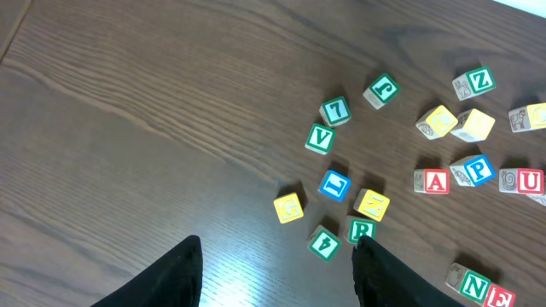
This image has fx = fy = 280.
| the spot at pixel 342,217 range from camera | 36.7 centimeters |
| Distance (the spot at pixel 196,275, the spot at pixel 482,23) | 47.9 centimeters |
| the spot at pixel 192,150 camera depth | 38.6 centimeters |
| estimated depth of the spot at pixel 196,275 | 9.0 centimeters |
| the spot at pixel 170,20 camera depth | 40.5 centimeters |
